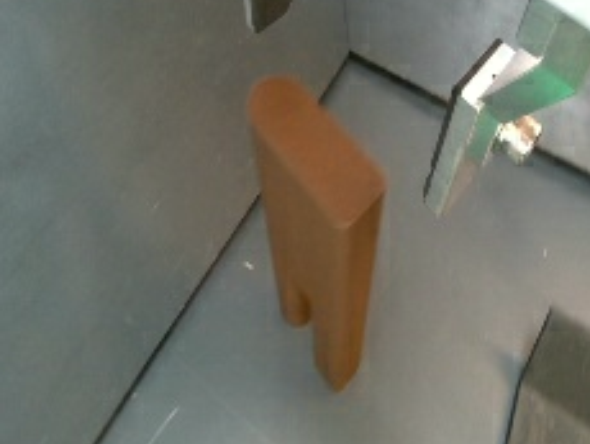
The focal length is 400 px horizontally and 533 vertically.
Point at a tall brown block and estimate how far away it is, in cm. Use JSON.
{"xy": [321, 196], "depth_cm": 14.0}
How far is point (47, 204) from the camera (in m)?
0.227
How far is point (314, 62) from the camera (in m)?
0.360
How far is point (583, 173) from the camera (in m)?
0.325
